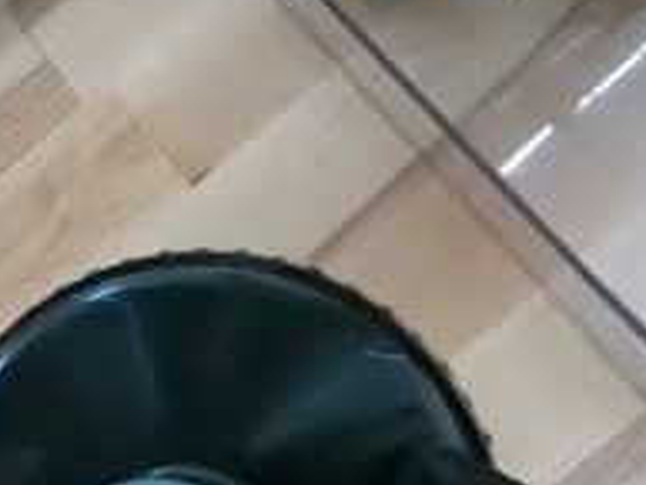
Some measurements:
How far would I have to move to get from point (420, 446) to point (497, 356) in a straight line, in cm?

They're about 20.1 centimetres apart.

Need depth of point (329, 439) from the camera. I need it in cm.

11.8 centimetres from the camera.

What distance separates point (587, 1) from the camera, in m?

Maybe 0.329 metres.

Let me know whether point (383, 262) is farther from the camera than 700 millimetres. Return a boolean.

False

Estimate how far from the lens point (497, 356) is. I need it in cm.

I'd estimate 31.8 centimetres.

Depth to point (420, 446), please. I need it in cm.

12.0 centimetres from the camera.

